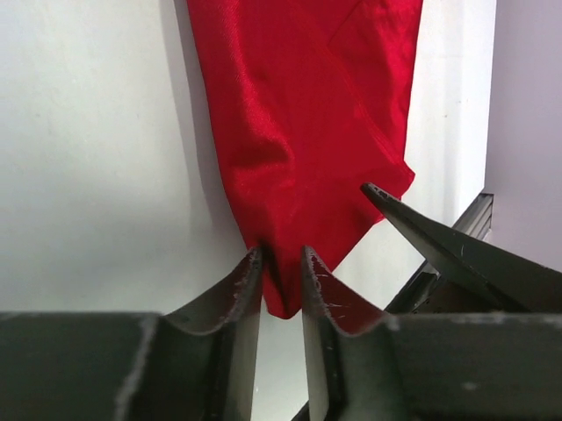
[request] The point at [392, 142] or the point at [139, 112], farther from camera?
[reply] The point at [392, 142].
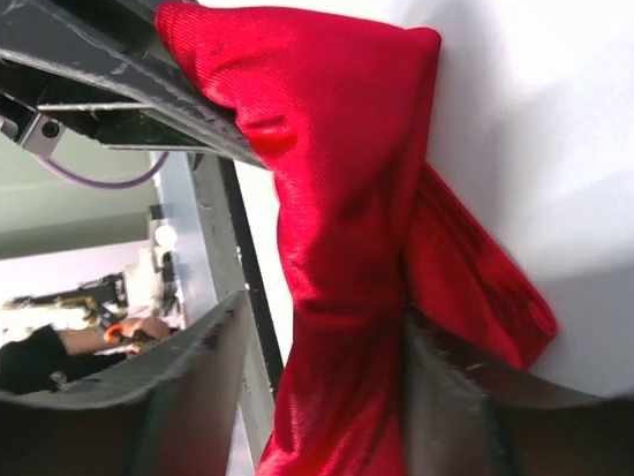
[request] The point at [318, 401] or the point at [47, 266], farther from camera?
[reply] The point at [47, 266].
